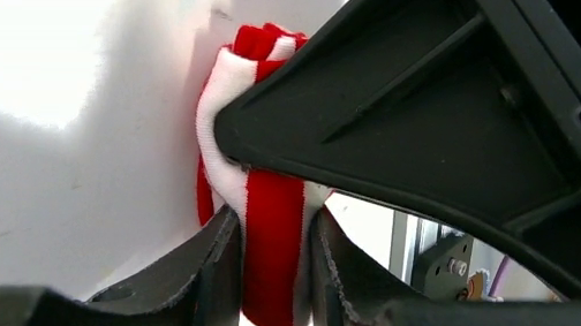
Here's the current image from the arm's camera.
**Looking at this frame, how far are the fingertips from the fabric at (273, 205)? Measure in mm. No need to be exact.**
28 millimetres

